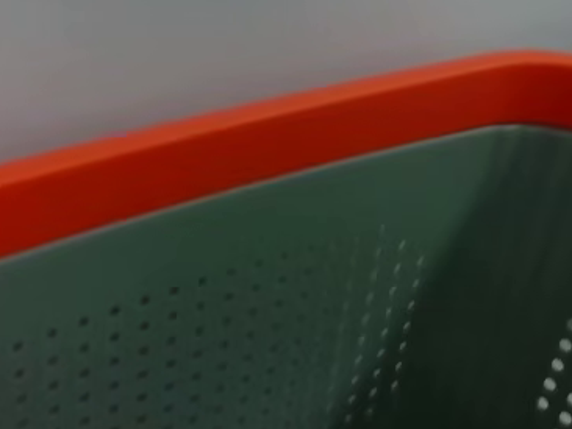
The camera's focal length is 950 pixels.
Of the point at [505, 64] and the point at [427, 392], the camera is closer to the point at [505, 64].
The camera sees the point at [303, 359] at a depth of 13.4 inches.
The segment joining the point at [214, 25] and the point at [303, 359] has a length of 5.1 inches.
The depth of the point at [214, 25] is 10.7 inches.
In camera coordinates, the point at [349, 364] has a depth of 14.1 inches.
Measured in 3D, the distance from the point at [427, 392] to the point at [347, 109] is 5.8 inches.
